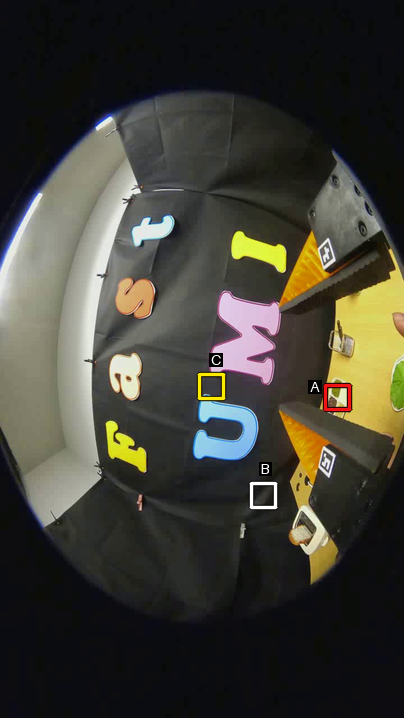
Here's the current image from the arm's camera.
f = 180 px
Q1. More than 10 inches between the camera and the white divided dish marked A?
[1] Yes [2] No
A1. 1

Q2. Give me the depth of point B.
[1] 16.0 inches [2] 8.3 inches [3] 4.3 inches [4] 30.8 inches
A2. 4

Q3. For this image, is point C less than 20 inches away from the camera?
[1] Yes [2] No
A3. 2

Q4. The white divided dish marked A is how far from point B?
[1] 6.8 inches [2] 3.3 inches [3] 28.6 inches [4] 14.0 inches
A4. 3

